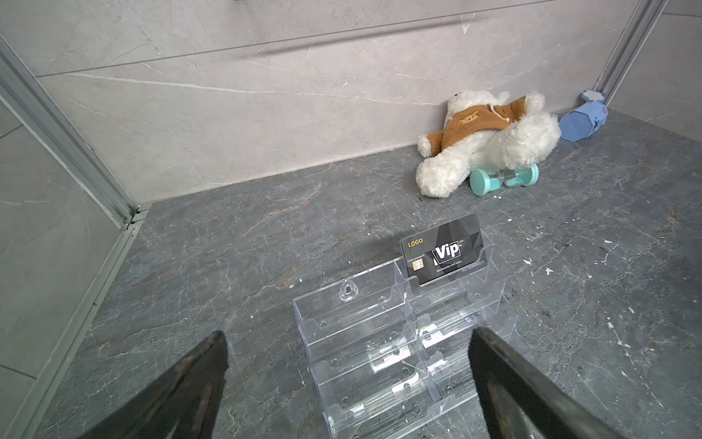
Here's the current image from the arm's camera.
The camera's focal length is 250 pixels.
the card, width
4.7 cm
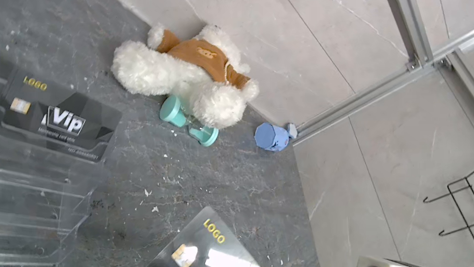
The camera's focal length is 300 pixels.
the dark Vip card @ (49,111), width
5.2 cm
